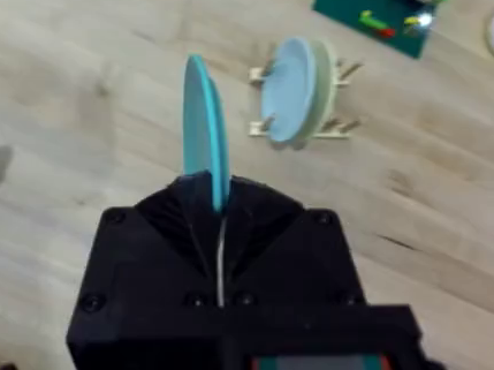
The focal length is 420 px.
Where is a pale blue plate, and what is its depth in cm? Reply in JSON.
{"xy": [286, 91], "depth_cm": 46.4}
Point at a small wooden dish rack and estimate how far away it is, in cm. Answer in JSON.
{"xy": [339, 128], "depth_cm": 51.9}
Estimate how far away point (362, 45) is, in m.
0.557
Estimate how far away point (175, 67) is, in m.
0.516
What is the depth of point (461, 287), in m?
0.532
